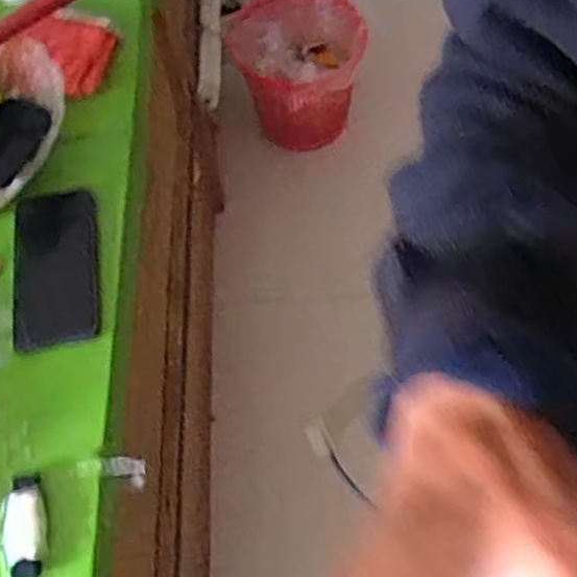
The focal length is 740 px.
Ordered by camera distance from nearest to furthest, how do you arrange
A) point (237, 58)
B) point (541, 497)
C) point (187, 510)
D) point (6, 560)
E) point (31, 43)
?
point (541, 497) → point (6, 560) → point (31, 43) → point (187, 510) → point (237, 58)

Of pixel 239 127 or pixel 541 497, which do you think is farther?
pixel 239 127

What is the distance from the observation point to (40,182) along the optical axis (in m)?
0.724

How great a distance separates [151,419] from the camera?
970mm

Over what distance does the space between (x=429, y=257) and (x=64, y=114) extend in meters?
0.601

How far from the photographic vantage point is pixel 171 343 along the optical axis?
100.3 centimetres

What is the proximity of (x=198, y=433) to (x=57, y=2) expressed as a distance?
57.1cm

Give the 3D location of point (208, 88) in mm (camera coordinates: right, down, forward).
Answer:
(-146, -366, 1340)

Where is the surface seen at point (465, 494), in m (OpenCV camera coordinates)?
(0.040, 0.046, 0.165)

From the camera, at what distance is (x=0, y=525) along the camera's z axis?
59.6cm

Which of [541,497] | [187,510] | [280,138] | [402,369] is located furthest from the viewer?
[280,138]

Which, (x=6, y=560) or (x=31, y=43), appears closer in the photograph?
(x=6, y=560)

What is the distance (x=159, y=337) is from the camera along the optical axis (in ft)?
3.230

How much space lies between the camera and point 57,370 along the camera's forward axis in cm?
68.1

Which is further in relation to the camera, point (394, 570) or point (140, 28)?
point (140, 28)

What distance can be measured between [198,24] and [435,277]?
3.829 feet

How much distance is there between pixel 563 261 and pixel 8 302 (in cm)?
65.2

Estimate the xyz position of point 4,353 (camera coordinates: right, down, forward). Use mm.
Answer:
(-251, 57, 664)

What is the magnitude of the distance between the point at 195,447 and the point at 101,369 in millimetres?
379

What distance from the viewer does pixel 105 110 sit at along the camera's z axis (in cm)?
79.2

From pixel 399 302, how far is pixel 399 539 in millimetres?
90

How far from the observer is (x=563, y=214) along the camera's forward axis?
237mm

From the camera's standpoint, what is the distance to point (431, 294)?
0.231m
